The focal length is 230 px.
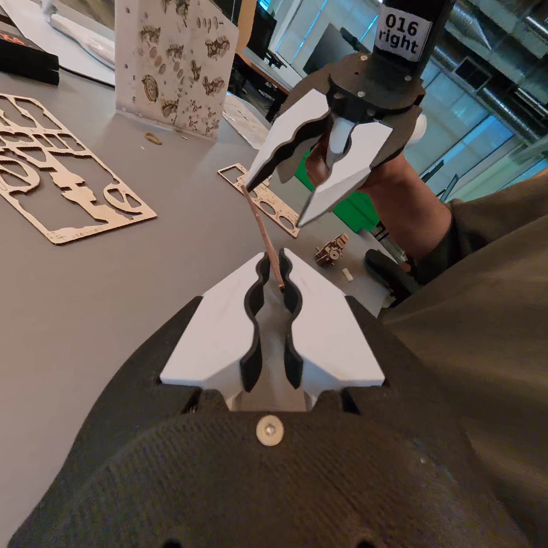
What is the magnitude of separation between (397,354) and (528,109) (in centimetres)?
700.8

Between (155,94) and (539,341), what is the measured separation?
49.1 cm

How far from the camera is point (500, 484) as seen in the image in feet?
0.518

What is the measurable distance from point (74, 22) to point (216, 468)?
0.628 meters

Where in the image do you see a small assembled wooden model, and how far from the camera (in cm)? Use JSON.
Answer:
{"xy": [332, 252], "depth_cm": 34.7}

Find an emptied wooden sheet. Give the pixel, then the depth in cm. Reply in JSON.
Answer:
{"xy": [74, 192], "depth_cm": 19.1}

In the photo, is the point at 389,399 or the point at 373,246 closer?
the point at 389,399

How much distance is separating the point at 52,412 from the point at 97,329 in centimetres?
4.6

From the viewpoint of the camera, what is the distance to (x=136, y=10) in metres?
0.259

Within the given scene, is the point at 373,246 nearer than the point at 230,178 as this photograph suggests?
No

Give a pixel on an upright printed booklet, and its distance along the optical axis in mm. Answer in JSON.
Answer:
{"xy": [175, 68], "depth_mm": 314}

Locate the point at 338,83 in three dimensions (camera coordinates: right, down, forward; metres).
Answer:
(0.051, -0.149, 0.181)

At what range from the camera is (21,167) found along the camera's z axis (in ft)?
0.590

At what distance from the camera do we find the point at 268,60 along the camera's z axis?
12.680ft

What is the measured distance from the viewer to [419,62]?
176mm

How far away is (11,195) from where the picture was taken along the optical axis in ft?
0.537

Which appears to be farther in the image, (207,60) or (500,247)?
(207,60)

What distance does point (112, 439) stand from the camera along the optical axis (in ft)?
0.170

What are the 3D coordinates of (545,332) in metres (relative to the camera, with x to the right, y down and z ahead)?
(0.219, 0.047, 0.185)

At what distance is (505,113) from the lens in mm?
4486
